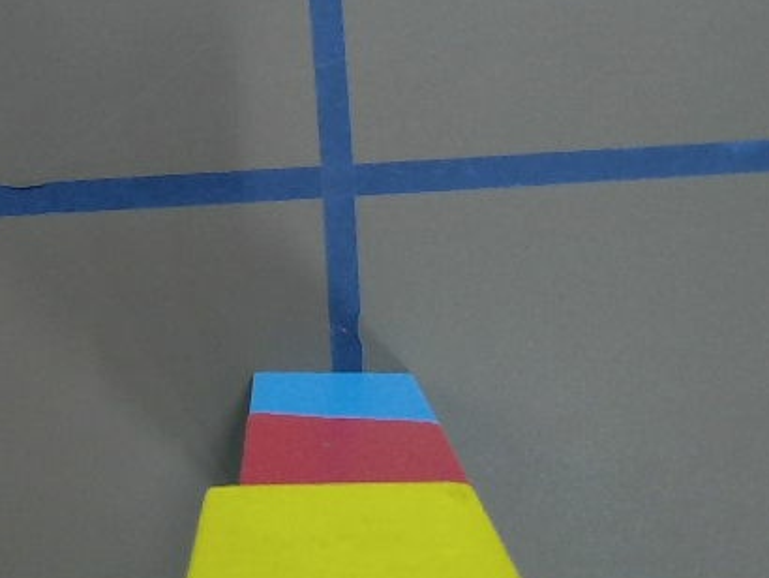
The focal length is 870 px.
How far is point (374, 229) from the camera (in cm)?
27.2
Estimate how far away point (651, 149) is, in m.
0.271
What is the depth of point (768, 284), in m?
0.275
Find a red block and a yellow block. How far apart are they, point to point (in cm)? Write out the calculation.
Red block: at (287, 449), depth ≈ 20.5 cm
Yellow block: at (342, 560), depth ≈ 14.6 cm
Offset across the image ≈ 0.9 cm
Depth offset = 20.5 - 14.6 = 5.9 cm
Straight-line distance = √(offset across the image² + depth offset²) = √(0.9² + 5.9²) = 6.0 cm
